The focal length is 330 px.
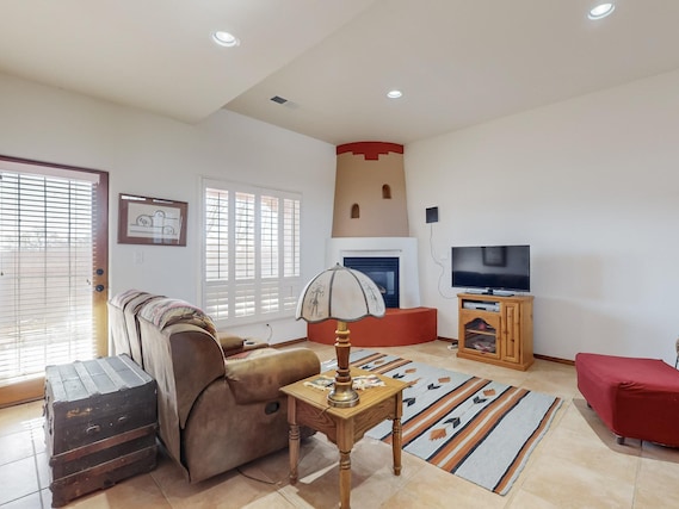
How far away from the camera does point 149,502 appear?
1.64m

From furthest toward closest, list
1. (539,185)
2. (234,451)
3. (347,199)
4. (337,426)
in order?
(347,199), (539,185), (234,451), (337,426)

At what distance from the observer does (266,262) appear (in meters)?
4.25

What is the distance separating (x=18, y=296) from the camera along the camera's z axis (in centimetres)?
270

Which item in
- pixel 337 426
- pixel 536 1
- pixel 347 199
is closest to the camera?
pixel 337 426

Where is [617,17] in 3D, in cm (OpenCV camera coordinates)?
(201, -172, 237)

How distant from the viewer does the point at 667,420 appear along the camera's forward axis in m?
1.99

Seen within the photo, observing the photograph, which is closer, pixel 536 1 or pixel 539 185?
pixel 536 1

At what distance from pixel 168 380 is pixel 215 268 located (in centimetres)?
221

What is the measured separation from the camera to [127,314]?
7.26 ft

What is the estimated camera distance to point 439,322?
4713 mm

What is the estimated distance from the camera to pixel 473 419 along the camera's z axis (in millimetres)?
2442

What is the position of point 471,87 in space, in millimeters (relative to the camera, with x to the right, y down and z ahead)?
(1359, -1713, 3370)

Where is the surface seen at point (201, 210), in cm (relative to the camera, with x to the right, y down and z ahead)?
(-154, -49, 369)

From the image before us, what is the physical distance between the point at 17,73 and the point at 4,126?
0.43 meters

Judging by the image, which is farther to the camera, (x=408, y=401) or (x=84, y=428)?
(x=408, y=401)

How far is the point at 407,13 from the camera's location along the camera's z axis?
2322 millimetres

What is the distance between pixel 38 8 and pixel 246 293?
2.90 m

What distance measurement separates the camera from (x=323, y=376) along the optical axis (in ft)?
6.19

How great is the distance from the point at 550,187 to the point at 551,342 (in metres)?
1.79

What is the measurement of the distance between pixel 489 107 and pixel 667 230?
2146mm

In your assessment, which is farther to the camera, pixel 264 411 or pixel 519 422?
pixel 519 422

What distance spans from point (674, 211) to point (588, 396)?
6.76 ft
